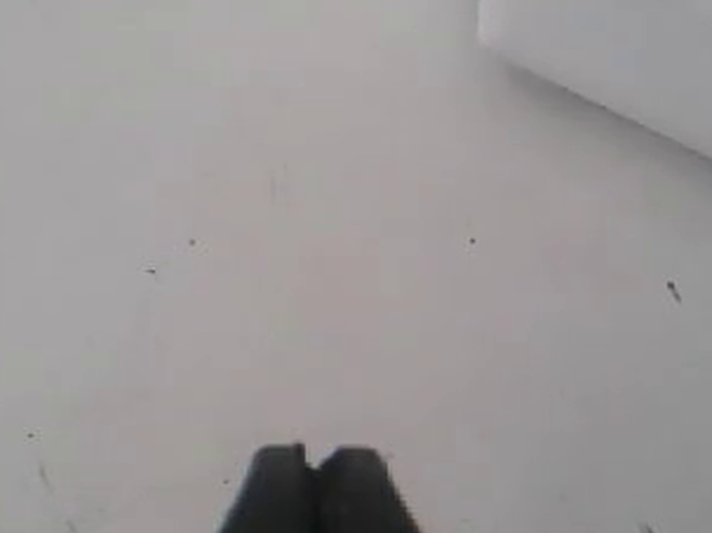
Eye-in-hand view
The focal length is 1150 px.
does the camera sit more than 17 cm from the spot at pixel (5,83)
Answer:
yes
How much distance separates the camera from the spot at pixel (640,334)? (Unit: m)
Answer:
~0.293 m
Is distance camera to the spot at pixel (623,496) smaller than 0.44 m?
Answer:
yes
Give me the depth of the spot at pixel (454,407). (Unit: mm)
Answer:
~276 mm
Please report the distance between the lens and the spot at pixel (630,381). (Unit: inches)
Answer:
~11.1 in
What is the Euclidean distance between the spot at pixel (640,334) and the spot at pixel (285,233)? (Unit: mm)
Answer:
~97 mm
